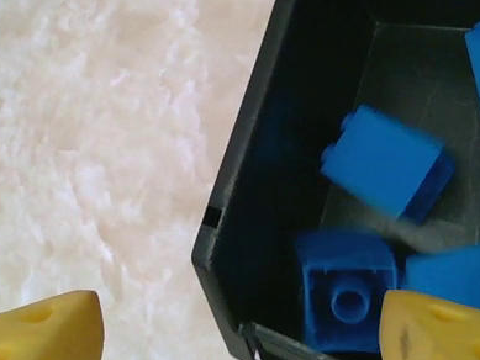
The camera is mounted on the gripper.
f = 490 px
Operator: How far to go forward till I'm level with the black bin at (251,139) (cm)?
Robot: Approx. 8.7 cm.
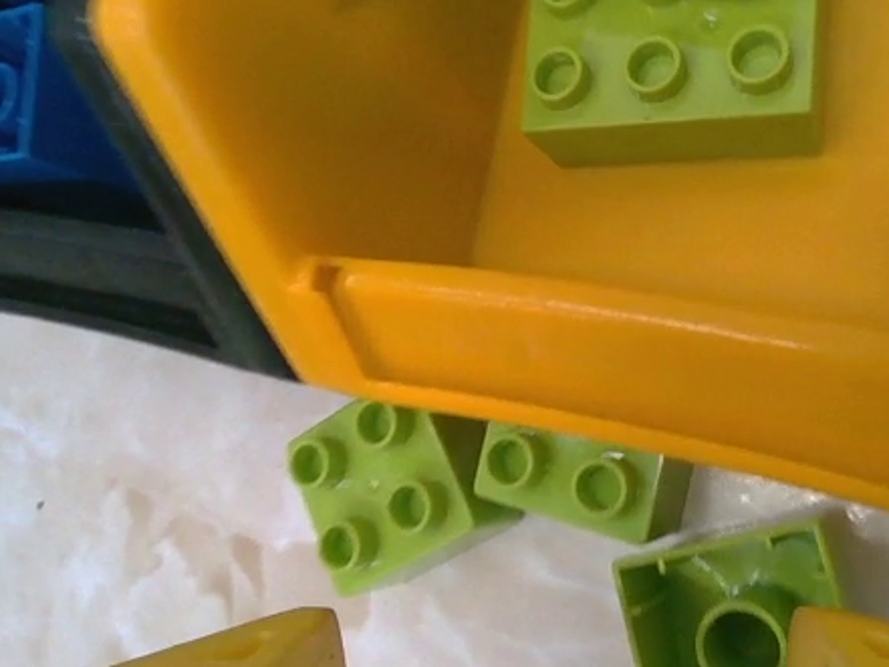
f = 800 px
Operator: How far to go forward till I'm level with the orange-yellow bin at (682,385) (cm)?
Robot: Approx. 2.3 cm.
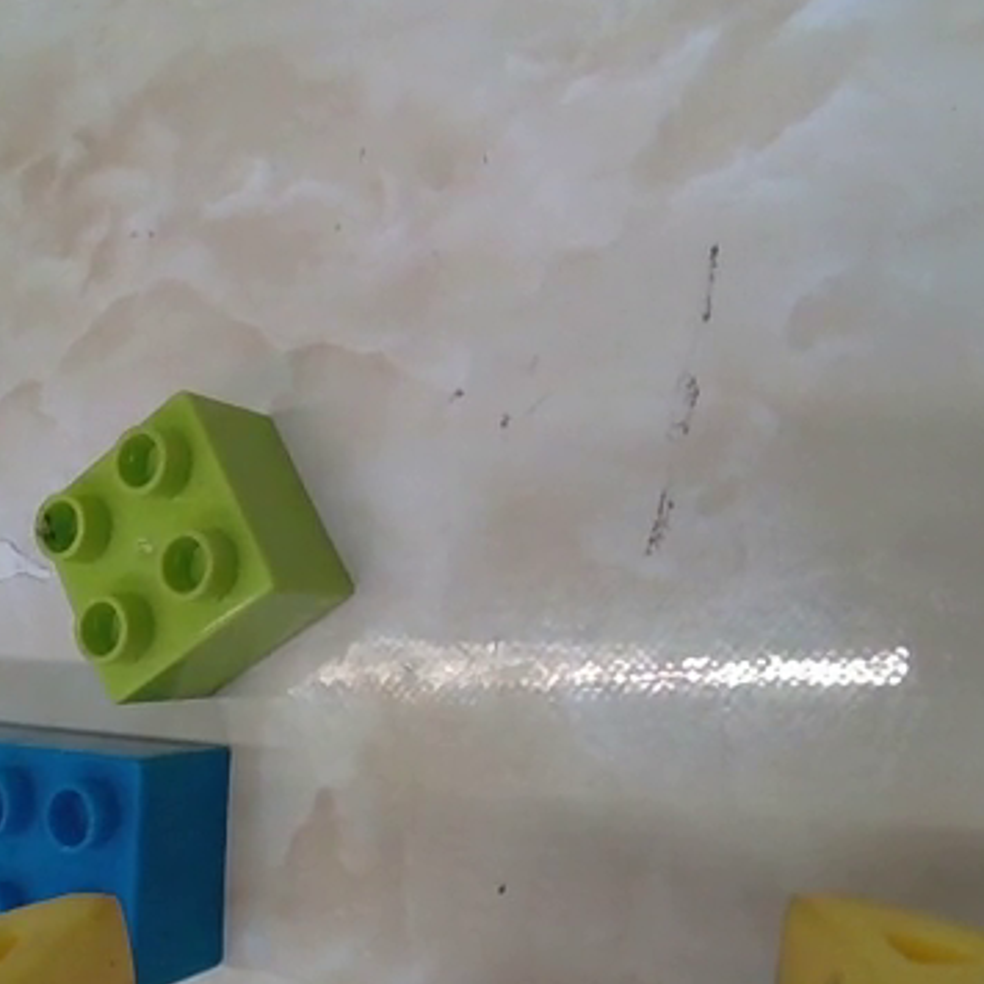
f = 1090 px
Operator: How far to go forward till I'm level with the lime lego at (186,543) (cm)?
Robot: Approx. 5.8 cm.
